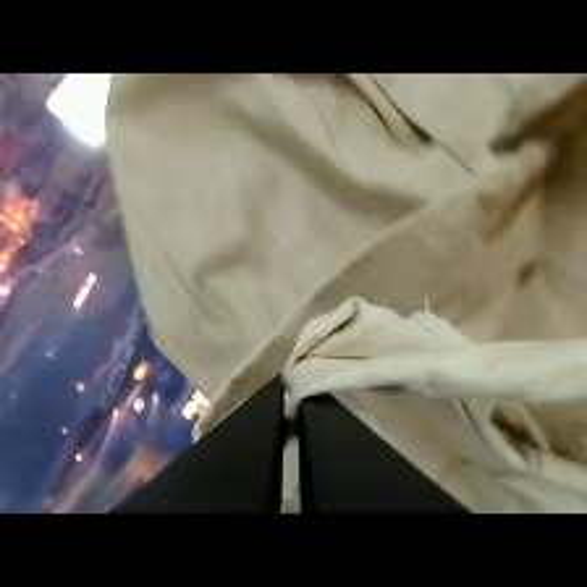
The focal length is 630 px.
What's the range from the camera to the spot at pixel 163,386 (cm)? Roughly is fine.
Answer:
42 cm
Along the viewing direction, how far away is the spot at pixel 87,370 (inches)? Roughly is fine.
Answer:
16 in
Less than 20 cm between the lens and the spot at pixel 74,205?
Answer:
No
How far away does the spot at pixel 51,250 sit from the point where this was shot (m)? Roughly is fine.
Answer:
0.42 m
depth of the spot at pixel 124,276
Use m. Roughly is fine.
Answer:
0.42 m
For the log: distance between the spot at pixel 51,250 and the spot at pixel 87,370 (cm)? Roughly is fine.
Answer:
8 cm
